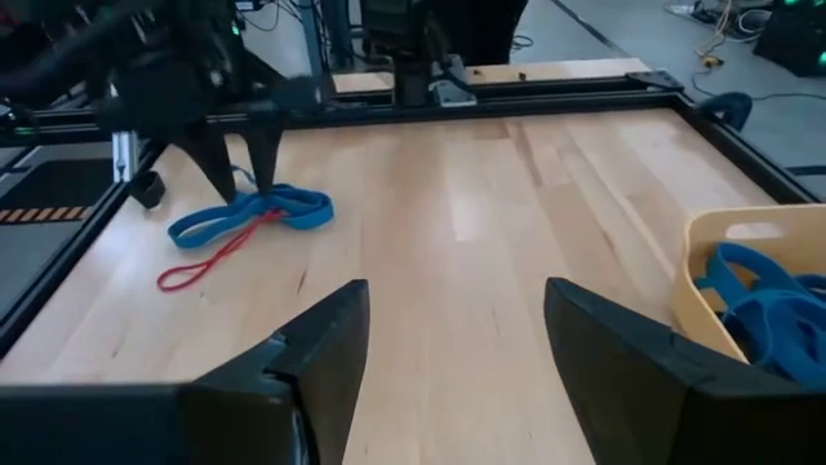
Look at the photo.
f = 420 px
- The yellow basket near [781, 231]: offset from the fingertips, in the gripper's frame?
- 26.5 centimeters right / 5.5 centimeters down / 19.5 centimeters forward
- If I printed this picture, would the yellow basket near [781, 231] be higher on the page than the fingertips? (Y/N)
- Y
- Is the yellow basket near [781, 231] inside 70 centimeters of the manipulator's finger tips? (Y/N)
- Y
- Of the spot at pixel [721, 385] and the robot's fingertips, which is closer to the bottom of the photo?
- the spot at pixel [721, 385]
